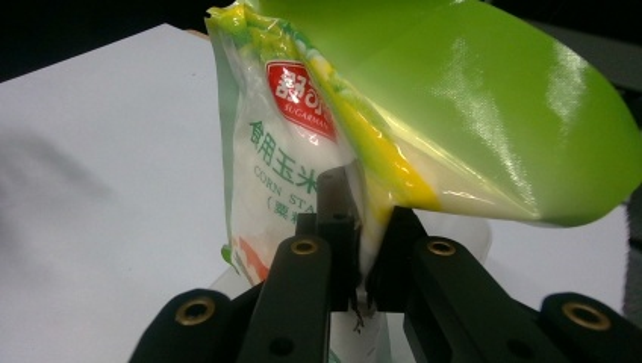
Give the 3D distance separating the surface at (494, 148) and the surface at (274, 204). Reply in plain English. I get 89 millimetres.
Which is the more distant of the surface at (573, 235) and the surface at (274, 204)? Reply in plain English. The surface at (573, 235) is further.
Estimate the distance from the camera to the surface at (370, 289). Reply in plain English. That's 86 millimetres.
